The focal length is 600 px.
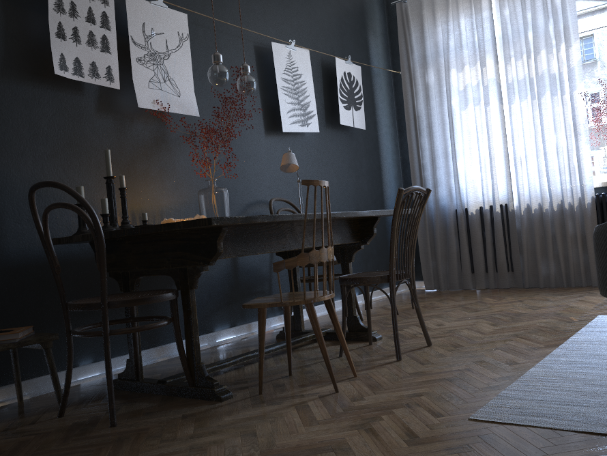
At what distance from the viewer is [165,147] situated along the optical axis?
3.65 meters

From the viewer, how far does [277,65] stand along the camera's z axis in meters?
4.44

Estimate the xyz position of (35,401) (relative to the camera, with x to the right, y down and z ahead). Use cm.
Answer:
(-120, 78, 276)

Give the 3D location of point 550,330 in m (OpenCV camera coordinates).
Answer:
(1.32, 0.55, 3.19)

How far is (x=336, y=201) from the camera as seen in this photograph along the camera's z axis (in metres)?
5.07

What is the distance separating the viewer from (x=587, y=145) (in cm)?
482

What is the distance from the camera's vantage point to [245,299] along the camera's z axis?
4099 millimetres

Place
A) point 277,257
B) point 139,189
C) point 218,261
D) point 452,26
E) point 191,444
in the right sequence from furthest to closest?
1. point 452,26
2. point 277,257
3. point 218,261
4. point 139,189
5. point 191,444

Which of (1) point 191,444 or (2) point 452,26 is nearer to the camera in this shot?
(1) point 191,444

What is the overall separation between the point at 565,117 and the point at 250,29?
8.56 ft

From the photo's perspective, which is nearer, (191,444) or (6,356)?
(191,444)

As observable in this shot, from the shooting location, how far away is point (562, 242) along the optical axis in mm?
4946

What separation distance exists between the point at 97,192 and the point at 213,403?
1.44 m

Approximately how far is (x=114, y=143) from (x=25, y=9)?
0.78 m

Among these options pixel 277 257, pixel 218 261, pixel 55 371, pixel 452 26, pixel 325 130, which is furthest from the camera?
pixel 452 26

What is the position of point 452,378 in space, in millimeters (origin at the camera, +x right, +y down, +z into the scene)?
(599, 604, 2417)

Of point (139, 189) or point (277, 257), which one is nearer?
point (139, 189)

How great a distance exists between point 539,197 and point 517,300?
1057 mm

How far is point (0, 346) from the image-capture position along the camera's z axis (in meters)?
2.40

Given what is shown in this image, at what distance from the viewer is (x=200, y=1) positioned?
3993 mm

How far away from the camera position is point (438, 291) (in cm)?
555

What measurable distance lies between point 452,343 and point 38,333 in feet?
6.51

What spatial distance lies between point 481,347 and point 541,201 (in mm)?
2533
